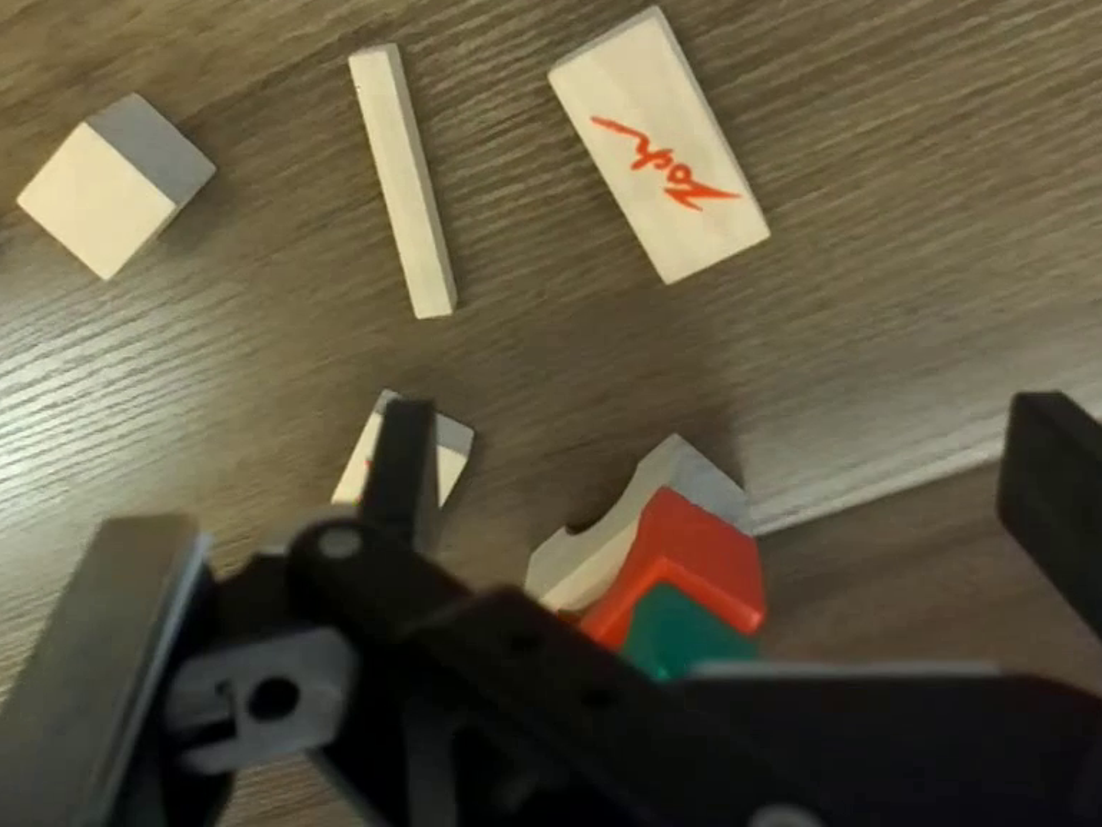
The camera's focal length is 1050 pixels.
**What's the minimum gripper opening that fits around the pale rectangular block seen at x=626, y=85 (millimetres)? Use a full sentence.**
The span of the pale rectangular block seen at x=626, y=85 from edge to edge is 28 mm.

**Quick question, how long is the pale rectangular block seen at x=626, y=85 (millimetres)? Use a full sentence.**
The span of the pale rectangular block seen at x=626, y=85 along its longest direction is 59 mm.

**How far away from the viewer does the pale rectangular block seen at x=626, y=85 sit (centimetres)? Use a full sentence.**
Seen from the camera, the pale rectangular block seen at x=626, y=85 lies at a depth of 23.6 cm.

